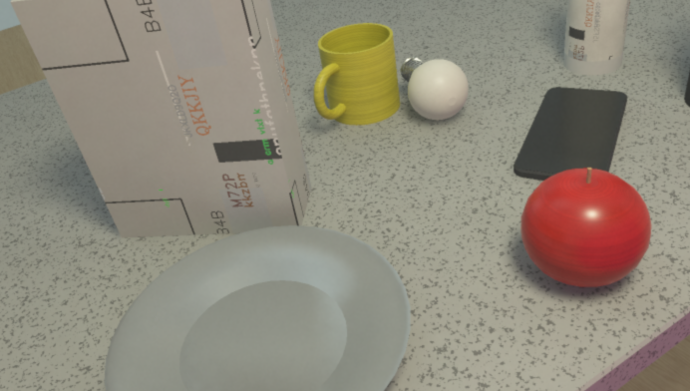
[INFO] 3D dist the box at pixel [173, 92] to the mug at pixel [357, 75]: 20.9 centimetres
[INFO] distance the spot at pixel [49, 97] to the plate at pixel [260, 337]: 56.4 centimetres
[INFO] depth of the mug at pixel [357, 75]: 58.5 centimetres
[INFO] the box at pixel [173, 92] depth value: 42.9 centimetres
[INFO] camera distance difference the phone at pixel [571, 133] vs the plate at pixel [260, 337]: 13.2 centimetres
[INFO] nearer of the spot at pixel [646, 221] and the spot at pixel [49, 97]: the spot at pixel [646, 221]
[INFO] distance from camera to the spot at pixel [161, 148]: 46.0 centimetres
